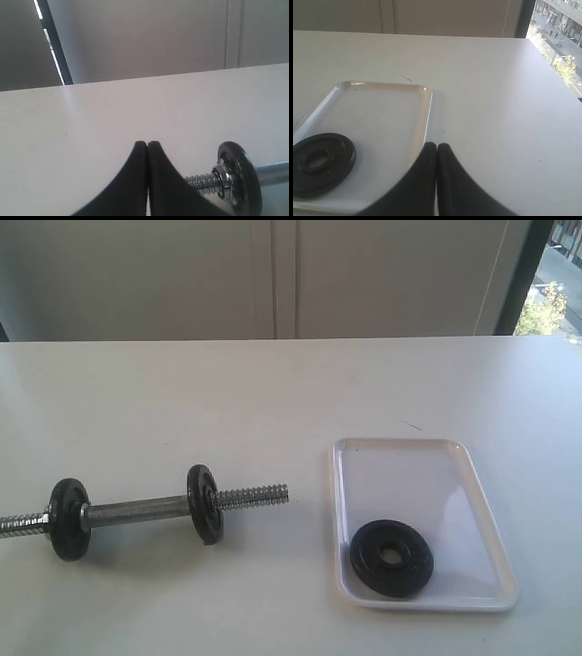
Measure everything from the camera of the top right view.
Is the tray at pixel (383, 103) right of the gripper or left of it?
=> left
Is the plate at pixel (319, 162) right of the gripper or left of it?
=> left
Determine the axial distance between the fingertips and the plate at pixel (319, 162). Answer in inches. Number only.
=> 6.0
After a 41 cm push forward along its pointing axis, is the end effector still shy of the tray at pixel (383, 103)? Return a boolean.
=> false
